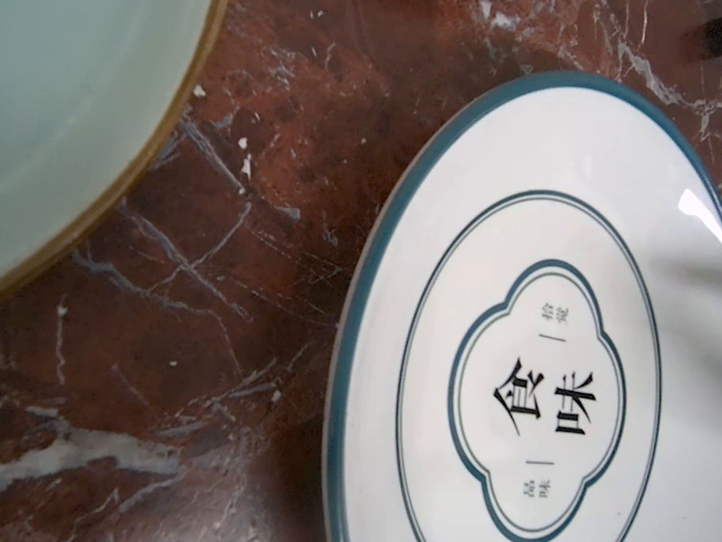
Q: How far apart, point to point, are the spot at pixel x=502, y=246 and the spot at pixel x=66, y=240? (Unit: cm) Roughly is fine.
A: 13 cm
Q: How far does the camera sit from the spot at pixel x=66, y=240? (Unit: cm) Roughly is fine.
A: 9 cm
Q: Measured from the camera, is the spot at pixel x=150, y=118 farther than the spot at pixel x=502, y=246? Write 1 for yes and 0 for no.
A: 0
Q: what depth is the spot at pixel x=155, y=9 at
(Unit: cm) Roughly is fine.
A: 10 cm
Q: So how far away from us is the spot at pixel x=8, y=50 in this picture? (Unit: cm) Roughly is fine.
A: 10 cm
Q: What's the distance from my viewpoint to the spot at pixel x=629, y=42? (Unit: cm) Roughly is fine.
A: 23 cm
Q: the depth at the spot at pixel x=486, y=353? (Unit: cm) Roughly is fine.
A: 17 cm
